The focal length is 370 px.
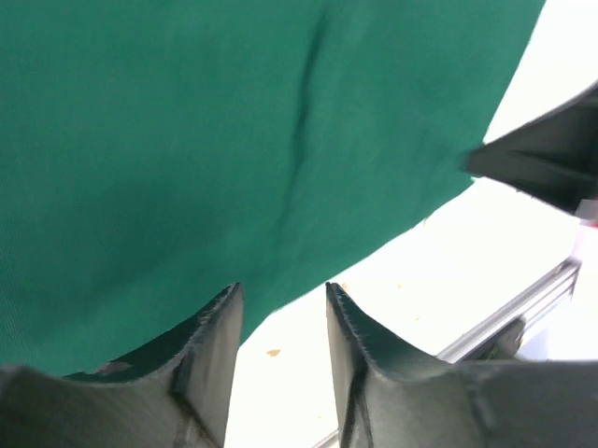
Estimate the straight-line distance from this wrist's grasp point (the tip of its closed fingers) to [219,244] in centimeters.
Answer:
8.3

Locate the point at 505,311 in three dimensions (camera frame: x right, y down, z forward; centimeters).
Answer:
(31.7, 13.3, 56.9)

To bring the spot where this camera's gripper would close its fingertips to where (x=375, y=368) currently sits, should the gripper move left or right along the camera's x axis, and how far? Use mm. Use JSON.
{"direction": "right", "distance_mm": 21}

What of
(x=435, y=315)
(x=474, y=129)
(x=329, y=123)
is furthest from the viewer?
(x=435, y=315)

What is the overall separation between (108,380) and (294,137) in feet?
0.601

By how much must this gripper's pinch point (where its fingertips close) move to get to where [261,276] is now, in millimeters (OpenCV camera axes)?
(-21, 8, 93)

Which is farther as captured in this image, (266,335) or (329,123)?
(266,335)

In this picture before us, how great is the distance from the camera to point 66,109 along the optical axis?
5.93 inches

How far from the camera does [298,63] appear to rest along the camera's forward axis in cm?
20.8

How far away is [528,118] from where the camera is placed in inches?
16.86

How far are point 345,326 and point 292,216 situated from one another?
0.150 metres

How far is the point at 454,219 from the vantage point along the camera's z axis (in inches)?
16.08

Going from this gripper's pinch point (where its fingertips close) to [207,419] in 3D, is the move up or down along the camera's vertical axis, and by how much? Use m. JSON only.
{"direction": "down", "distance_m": 0.021}

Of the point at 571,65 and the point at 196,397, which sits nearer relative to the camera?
the point at 196,397

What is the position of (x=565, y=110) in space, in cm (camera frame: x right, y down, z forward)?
(13.8, -6.2, 19.1)

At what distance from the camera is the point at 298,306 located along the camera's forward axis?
0.313 metres

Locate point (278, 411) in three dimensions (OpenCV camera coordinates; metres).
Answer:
(-0.025, 0.173, 0.340)

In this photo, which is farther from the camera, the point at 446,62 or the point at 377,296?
the point at 377,296

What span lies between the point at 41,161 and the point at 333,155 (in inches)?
6.37

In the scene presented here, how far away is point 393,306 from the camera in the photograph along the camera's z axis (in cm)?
39.2

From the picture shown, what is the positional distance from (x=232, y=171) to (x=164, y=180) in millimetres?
38

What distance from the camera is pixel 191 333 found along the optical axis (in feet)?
0.301

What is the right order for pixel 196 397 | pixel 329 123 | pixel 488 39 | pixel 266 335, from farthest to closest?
pixel 488 39 → pixel 266 335 → pixel 329 123 → pixel 196 397

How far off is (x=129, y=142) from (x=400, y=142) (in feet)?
0.663

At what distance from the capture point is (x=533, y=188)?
222 mm

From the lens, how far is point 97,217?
0.170m

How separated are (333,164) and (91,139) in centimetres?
14.5
